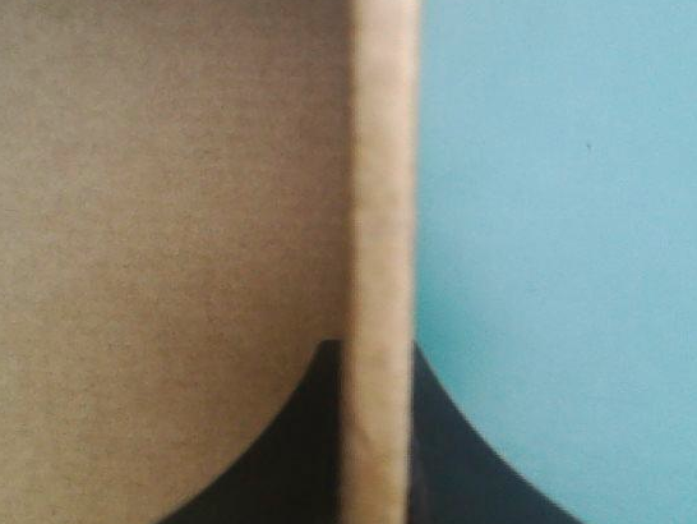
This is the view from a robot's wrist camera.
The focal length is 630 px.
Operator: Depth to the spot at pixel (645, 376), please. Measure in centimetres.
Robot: about 26.0 centimetres
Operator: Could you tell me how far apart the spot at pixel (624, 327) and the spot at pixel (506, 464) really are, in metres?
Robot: about 0.203 metres
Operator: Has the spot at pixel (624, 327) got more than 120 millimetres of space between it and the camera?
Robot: yes
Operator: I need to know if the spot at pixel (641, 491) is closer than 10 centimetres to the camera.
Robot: no
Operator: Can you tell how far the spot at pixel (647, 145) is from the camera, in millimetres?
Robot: about 254 millimetres
